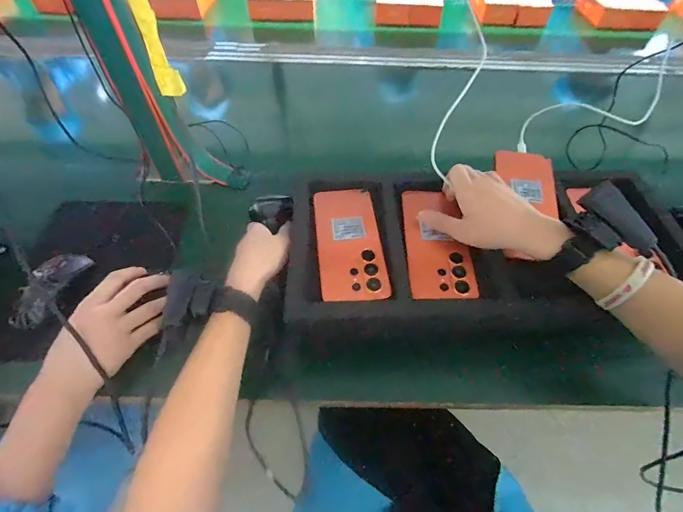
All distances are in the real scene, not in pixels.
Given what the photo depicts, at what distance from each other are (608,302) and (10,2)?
1.771 metres

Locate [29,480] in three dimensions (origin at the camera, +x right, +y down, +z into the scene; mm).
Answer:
(-297, 214, 358)

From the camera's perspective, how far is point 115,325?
41.2cm

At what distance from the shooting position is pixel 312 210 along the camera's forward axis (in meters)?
0.471

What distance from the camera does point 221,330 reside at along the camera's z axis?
0.349 meters

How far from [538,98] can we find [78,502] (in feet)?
5.039

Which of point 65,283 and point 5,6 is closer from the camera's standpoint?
point 65,283

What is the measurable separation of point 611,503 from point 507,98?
1291mm

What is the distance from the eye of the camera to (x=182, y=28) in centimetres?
103.4

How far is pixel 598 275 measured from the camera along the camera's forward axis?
0.351 metres

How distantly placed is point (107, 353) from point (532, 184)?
560 mm

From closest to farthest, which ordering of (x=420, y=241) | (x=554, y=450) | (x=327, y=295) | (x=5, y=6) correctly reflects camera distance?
(x=327, y=295) < (x=420, y=241) < (x=554, y=450) < (x=5, y=6)

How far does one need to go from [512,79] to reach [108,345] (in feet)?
4.776

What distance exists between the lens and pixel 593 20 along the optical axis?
1069 mm

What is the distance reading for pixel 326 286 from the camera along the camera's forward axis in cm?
40.6

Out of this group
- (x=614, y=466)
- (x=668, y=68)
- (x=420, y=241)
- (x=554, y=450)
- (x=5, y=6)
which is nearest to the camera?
(x=420, y=241)

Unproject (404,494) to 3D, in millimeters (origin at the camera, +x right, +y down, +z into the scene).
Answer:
(80, 298, 456)

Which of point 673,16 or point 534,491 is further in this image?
point 673,16

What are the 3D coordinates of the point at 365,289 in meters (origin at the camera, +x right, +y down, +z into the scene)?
(0.029, 0.036, 0.404)

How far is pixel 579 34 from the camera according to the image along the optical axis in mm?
1124

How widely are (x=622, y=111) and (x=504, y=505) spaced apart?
1385 millimetres

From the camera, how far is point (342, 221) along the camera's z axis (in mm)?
459
